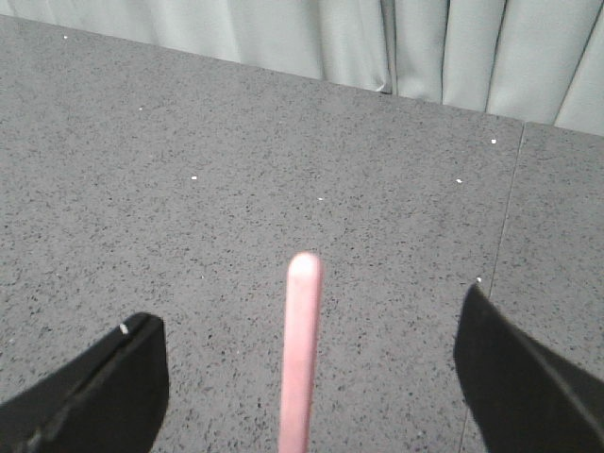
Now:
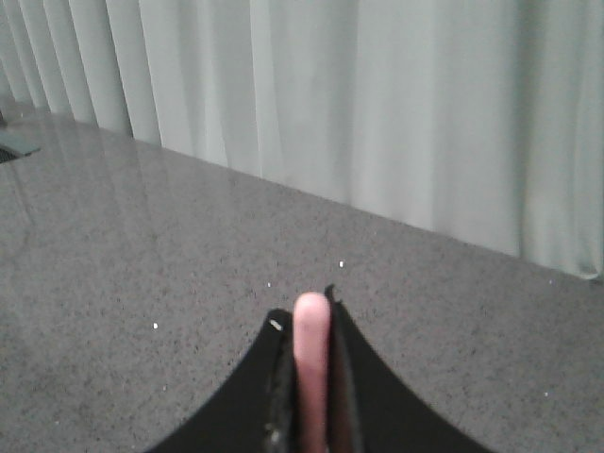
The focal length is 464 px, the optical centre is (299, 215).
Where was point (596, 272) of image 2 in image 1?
[383, 83]
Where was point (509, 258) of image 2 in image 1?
[311, 81]
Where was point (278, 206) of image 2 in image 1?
[74, 54]
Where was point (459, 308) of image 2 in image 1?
[255, 135]
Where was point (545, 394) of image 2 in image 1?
[320, 199]
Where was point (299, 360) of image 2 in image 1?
moved
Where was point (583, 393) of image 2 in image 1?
[352, 192]
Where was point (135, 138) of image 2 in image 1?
out of view
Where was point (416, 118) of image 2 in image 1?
out of view
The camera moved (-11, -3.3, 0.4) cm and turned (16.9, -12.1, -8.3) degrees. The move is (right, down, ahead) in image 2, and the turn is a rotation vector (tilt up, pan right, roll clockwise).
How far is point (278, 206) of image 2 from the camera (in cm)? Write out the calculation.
In image 1: (74, 54)
Lens distortion: small
With the camera's turn undone = (74, 54) rotated by (-16.9, 12.1, 8.3) degrees = (207, 183)
Shift in x = 207 − 278 = -71 px
Pixels from centre = 207 − 299 = -92 px
Depth = (focal length × move right − pixels from centre × move ahead) / shift = (464 × (-11) − (-92) × 0.4) / (-71) = (-5104 − (-36.8)) / (-71) = -5067.2 / (-71) = 71.4 cm
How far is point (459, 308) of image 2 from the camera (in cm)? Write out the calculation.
In image 1: (255, 135)
Lens distortion: small
With the camera's turn undone = (255, 135) rotated by (-16.9, 12.1, 8.3) degrees = (356, 275)
Shift in x = 356 − 459 = -103 px
Pixels from centre = 356 − 299 = 57 px
Depth = (focal length × move right − pixels from centre × move ahead) / shift = (464 × (-11) − 57 × 0.4) / (-103) = (-5104 − 22.8) / (-103) = -5126.8 / (-103) = 49.8 cm
